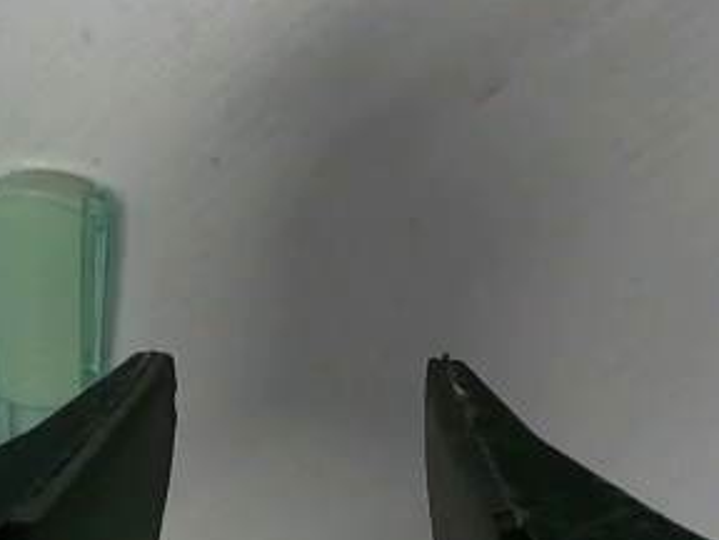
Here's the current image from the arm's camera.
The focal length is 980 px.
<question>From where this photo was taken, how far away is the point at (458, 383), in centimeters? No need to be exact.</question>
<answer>13 centimeters</answer>
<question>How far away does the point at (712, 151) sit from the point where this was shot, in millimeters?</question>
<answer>207 millimeters</answer>
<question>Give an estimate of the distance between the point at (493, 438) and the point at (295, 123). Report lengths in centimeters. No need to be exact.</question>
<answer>11 centimeters</answer>
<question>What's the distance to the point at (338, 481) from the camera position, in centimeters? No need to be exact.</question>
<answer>24 centimeters</answer>
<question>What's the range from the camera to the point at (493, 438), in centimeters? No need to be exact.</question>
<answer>11 centimeters</answer>
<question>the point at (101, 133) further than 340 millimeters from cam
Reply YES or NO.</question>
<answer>NO</answer>
